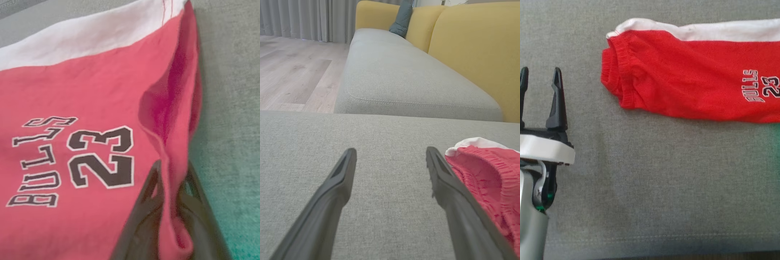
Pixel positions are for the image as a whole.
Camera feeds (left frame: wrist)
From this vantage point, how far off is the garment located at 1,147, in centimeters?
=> Maybe 14.2cm.
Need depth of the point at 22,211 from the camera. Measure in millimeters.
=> Somewhere near 113mm.
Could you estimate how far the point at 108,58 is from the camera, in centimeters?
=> Its depth is about 15.7cm.
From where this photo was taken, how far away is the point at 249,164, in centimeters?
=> 9.5cm or so.
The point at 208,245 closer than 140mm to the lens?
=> Yep
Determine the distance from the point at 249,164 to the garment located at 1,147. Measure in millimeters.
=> Estimated: 128mm.
